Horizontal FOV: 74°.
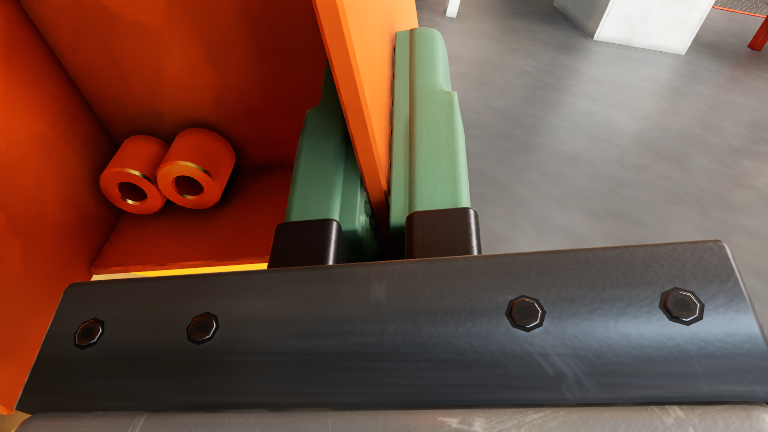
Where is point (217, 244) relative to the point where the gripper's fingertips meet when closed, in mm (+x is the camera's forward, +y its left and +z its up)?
(82, 72, -42)

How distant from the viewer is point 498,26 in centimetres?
261.9

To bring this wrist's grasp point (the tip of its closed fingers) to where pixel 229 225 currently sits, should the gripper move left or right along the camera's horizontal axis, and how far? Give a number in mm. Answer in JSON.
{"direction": "left", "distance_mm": 69}

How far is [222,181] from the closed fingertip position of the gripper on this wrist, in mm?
119

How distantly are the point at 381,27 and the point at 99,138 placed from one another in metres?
0.180

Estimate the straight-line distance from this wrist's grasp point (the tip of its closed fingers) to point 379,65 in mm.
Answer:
37

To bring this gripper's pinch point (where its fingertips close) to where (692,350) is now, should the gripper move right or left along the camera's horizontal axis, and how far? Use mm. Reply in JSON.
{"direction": "right", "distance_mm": 31}

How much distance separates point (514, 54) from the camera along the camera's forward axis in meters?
2.318

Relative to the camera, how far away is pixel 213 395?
0.210 ft

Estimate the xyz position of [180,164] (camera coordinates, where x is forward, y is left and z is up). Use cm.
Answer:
(20.8, 8.4, 2.1)

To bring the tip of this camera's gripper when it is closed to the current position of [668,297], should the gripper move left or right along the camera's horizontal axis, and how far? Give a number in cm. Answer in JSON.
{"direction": "right", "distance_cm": 3.0}

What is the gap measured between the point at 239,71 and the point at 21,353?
130mm

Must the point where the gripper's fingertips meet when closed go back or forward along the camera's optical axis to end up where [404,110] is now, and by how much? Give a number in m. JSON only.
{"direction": "back", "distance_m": 0.031}

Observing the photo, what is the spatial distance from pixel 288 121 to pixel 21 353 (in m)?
0.131

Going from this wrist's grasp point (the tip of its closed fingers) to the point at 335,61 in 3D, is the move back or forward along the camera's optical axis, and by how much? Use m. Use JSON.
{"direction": "back", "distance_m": 0.057}

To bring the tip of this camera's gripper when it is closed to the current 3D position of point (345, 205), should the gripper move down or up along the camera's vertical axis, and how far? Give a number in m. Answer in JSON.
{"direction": "down", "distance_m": 0.029}

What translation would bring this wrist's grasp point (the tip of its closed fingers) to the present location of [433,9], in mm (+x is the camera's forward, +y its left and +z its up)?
(2505, -254, 1043)

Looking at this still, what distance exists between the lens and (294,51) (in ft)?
0.644

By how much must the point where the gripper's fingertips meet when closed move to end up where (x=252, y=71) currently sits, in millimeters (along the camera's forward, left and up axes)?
(76, 56, 28)

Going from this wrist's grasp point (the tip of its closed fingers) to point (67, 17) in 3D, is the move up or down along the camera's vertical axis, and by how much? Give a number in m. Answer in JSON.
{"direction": "up", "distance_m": 0.045}
